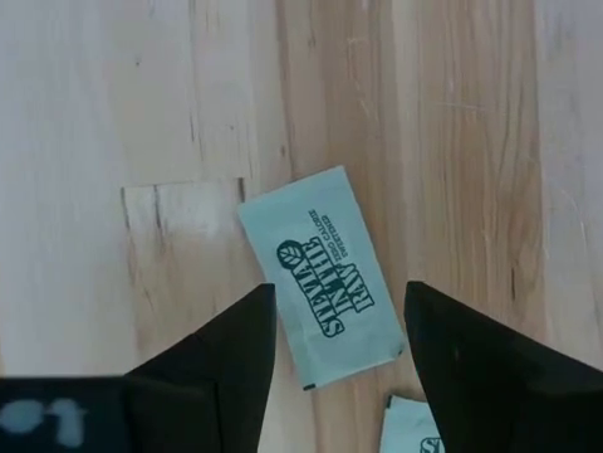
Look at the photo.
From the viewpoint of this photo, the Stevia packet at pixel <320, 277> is 12.6 centimeters away.
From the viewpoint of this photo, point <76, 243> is 12.6 centimeters away.
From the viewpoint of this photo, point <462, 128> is 12.4 centimeters away.
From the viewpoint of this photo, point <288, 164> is 12.5 centimeters away.
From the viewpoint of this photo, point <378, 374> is 12.9 centimeters away.
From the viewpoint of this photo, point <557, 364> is 6.3 centimeters away.
